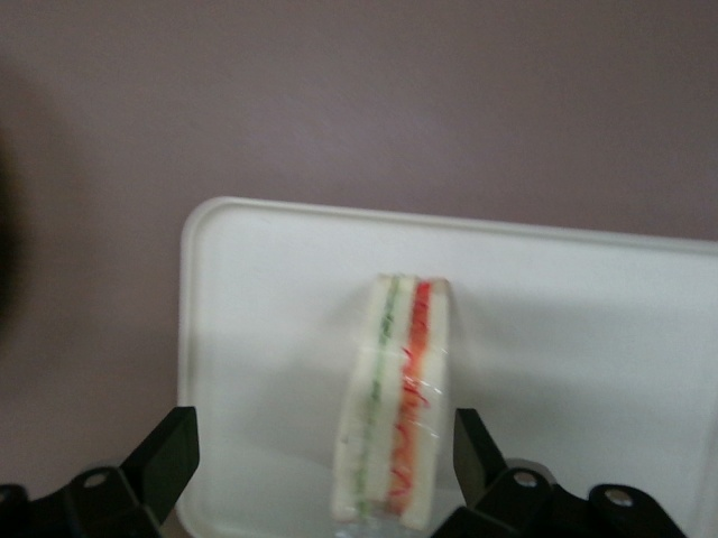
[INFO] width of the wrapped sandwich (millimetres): 54
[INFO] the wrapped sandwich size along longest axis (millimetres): 142
